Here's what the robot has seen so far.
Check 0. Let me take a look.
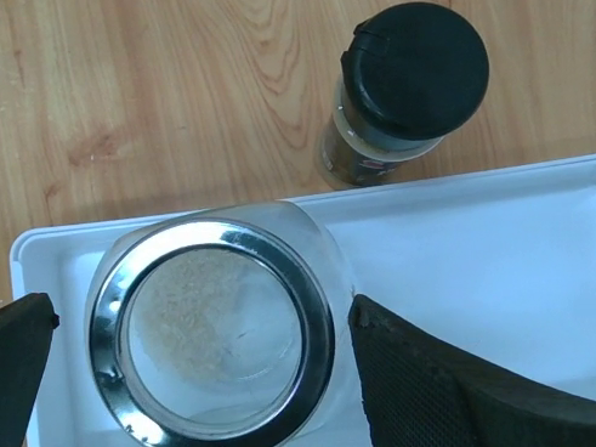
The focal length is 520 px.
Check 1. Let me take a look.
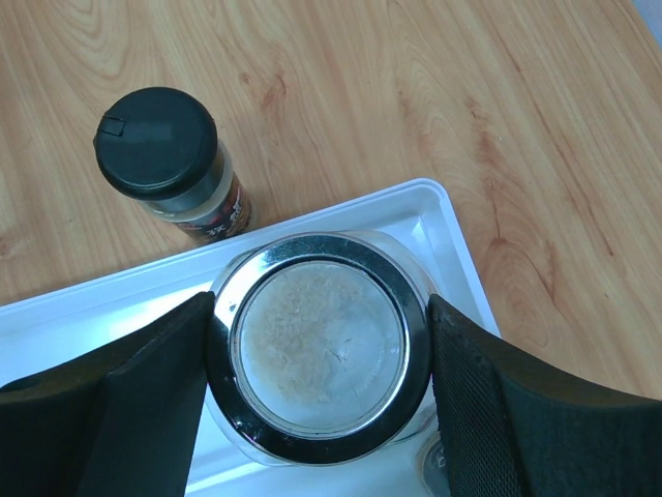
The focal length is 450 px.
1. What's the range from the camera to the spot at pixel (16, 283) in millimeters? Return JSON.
{"answer_mm": 243}
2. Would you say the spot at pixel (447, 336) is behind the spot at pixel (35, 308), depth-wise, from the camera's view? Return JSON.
{"answer": false}
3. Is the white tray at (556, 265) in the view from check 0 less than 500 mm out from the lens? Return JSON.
{"answer": true}
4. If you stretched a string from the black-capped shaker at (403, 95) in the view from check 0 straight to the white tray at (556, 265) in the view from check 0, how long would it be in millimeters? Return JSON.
{"answer_mm": 146}
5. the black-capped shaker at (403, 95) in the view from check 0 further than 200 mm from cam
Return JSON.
{"answer": false}
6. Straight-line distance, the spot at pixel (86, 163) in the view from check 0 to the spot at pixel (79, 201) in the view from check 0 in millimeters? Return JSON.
{"answer_mm": 19}
